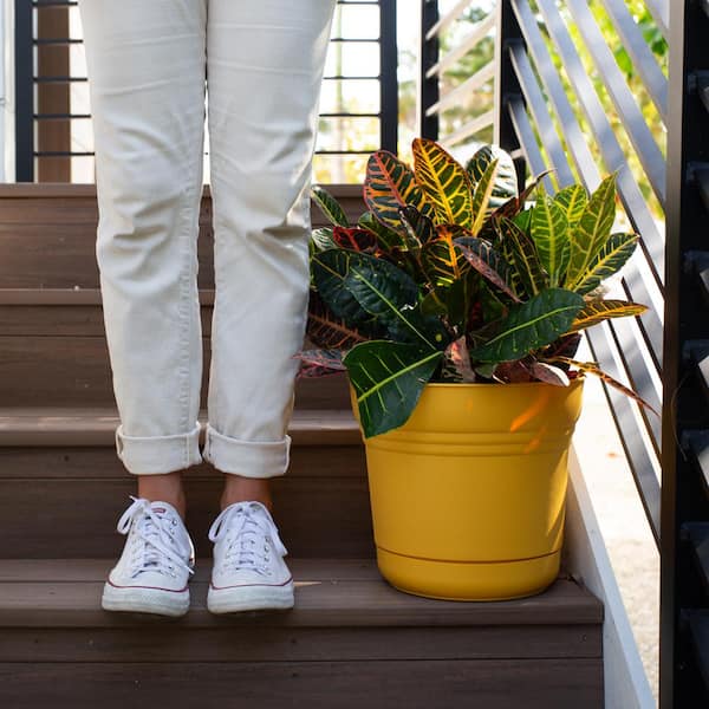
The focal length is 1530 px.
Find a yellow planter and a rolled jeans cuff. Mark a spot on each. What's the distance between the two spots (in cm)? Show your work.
Yellow planter: pixel (473, 489), depth ≈ 198.8 cm
Rolled jeans cuff: pixel (246, 455), depth ≈ 206.7 cm
Difference in the image plane ≈ 30.2 cm
Depth difference = 206.7 - 198.8 = 7.9 cm
Distance = √(difference in the image plane² + depth difference²) = √(30.2² + 7.9²) = 31.2 cm
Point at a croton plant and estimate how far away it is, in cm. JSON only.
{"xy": [459, 280], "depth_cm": 198.3}
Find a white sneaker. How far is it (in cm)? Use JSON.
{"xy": [151, 561], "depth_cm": 197.5}
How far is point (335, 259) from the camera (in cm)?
206.6
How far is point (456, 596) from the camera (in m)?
2.02
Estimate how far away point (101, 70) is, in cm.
199.4
